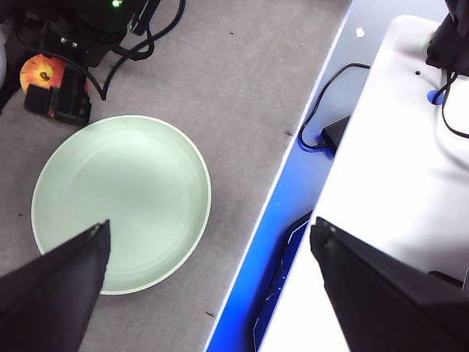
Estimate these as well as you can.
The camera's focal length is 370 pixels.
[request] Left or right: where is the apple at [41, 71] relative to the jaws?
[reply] Left, as far as I can tell.
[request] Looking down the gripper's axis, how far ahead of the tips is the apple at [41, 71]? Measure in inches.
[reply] 12.7 inches ahead.
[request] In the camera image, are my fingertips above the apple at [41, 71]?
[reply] No.
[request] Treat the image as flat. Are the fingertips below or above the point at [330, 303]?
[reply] The fingertips appear above the point at [330, 303] in the image.
